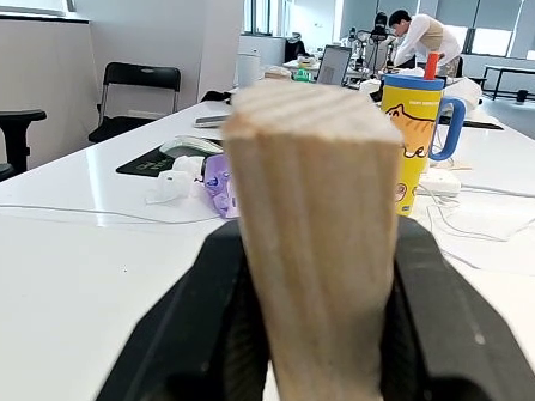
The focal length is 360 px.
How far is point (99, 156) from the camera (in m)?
0.706
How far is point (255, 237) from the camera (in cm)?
6.0
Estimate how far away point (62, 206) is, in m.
0.508
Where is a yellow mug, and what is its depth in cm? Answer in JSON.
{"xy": [413, 102], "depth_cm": 49.6}
